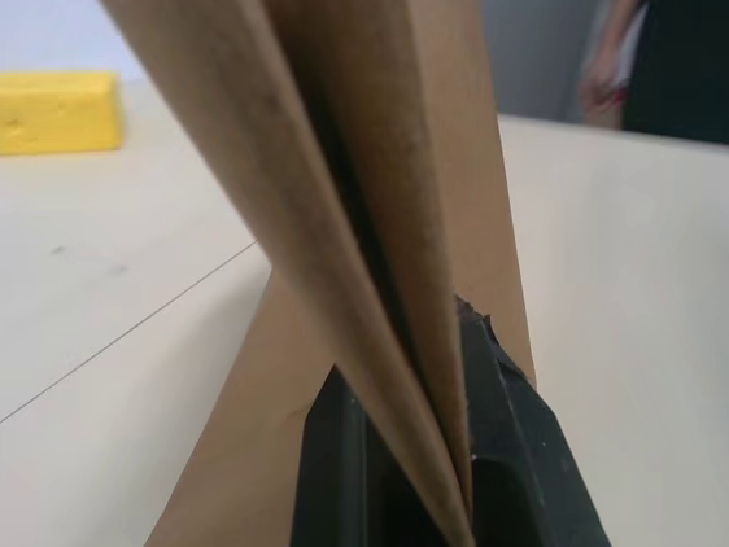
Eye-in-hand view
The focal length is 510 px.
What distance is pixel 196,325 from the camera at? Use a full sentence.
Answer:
Pixel 196,325 has a depth from the camera of 265 millimeters.
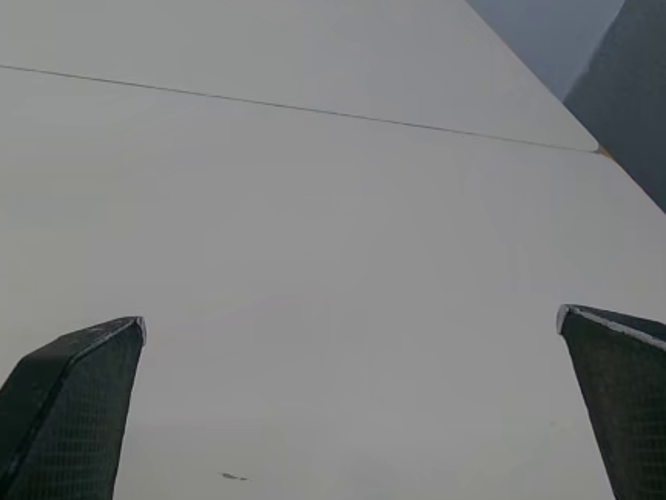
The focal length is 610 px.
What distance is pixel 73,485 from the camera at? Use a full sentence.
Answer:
Pixel 73,485 has a depth from the camera of 71 millimeters.
